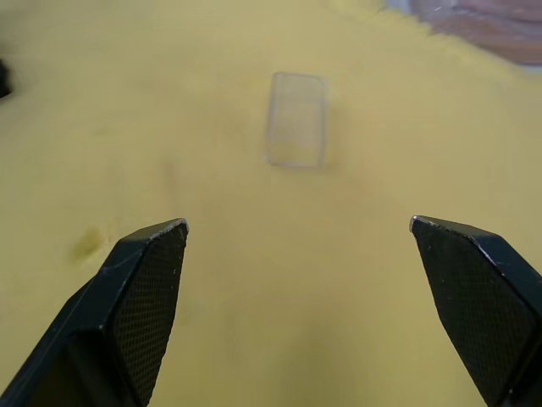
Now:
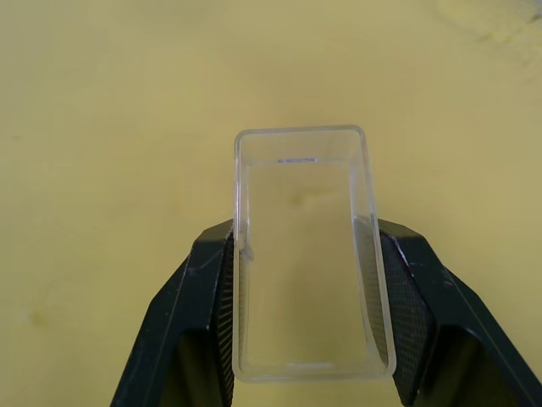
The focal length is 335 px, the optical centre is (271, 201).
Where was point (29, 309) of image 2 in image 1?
[90, 124]
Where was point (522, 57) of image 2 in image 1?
[372, 29]
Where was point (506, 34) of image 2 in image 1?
[364, 18]
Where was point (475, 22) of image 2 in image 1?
[348, 12]
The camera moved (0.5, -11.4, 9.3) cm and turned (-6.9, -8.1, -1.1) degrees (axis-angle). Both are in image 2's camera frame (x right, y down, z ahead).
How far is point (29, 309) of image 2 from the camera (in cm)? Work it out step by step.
Same point in image 1: (90, 124)
Lens distortion: small
Corrected for the turn = (90, 124) rotated by (6.9, 8.1, 1.1) degrees = (144, 83)
Shift in y = 83 - 309 = -226 px
Pixels from centre = 83 - 201 = -118 px
Depth = (focal length × move down - pixels from centre × move ahead) / shift = (335 × (-11.4) - (-118) × 9.3) / (-226) = (-3819 - (-1097.4)) / (-226) = -2721.6 / (-226) = 12.0 cm
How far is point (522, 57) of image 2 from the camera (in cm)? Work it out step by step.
Same point in image 1: (372, 29)
Lens distortion: small
Corrected for the turn = (372, 29) rotated by (6.9, 8.1, 1.1) degrees = (441, -35)
Shift in y = -35 - 57 = -92 px
Pixels from centre = -35 - 201 = -236 px
Depth = (focal length × move down - pixels from centre × move ahead) / shift = (335 × (-11.4) - (-236) × 9.3) / (-92) = (-3819 - (-2194.8)) / (-92) = -1624.2 / (-92) = 17.7 cm
